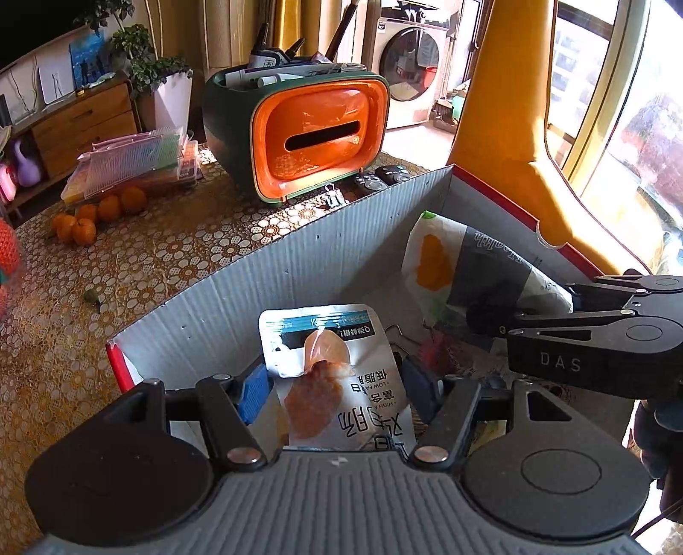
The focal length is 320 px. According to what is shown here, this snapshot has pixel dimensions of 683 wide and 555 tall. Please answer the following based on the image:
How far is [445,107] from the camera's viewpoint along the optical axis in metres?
1.879

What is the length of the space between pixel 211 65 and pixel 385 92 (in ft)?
4.515

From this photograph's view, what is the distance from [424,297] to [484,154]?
0.459m

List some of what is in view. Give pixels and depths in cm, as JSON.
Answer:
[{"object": "orange-and-green organiser", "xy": [307, 128], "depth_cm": 30.0}, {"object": "open cardboard box", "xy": [273, 273], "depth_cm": 18.4}, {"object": "silver snack pouch", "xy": [337, 371], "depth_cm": 13.6}]

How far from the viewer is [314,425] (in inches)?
4.90

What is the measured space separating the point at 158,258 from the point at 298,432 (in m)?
0.263

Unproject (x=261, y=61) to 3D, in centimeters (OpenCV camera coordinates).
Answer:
(-8.6, -25.3, 29.1)

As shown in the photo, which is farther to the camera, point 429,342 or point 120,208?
point 120,208

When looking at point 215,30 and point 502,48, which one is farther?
point 215,30

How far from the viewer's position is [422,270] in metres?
0.190

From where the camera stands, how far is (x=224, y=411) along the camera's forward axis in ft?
0.249

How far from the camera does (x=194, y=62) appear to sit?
1219 mm

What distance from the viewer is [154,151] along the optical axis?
360 mm

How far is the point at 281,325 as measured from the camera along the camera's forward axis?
14.3 cm

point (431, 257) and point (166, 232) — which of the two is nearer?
point (431, 257)

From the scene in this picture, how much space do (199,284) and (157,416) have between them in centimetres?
8.9

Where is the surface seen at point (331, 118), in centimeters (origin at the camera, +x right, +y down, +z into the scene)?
(-0.6, -17.8, 31.1)

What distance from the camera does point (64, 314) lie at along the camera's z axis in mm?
244
